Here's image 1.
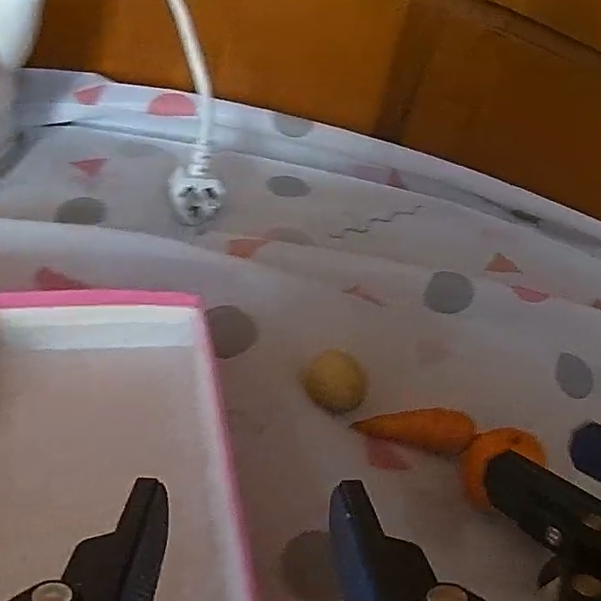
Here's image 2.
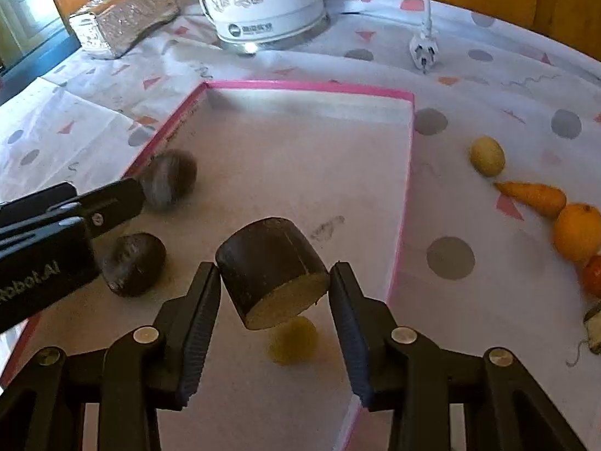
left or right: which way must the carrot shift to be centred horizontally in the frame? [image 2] Left
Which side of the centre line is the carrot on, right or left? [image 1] Right
